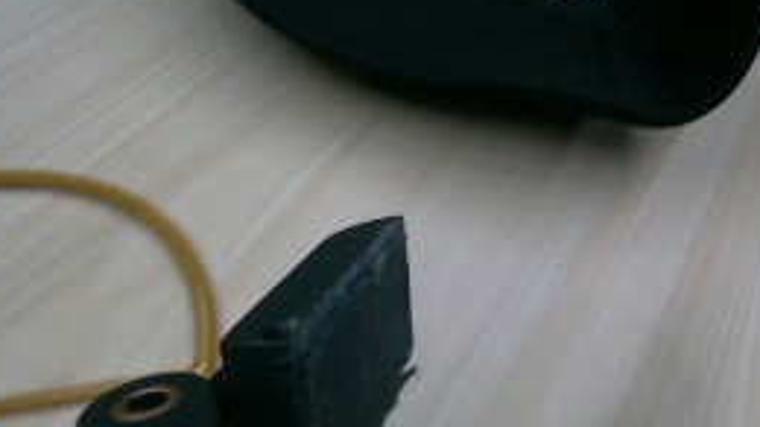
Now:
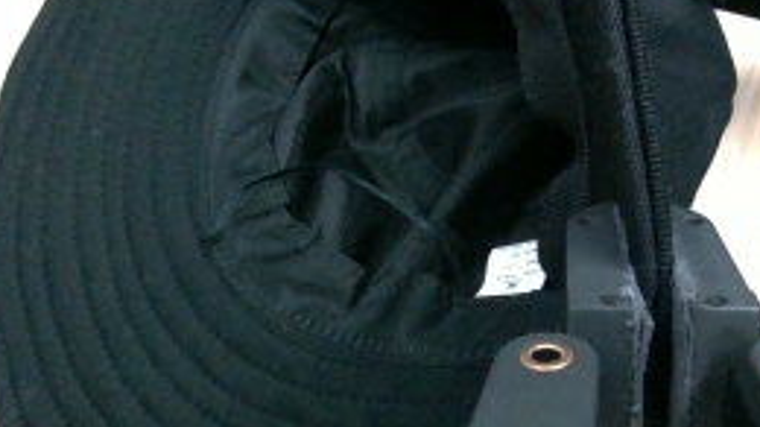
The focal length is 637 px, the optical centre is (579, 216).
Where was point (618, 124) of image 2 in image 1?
moved
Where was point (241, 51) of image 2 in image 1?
out of view
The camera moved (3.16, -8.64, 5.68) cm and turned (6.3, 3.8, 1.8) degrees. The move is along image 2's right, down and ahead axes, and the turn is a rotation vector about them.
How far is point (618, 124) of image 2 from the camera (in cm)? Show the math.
In image 1: it moved, so can't triangulate
Depth ≈ 9.3 cm
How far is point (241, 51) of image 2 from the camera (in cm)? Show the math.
In image 1: out of view, so can't triangulate
Depth ≈ 26.1 cm
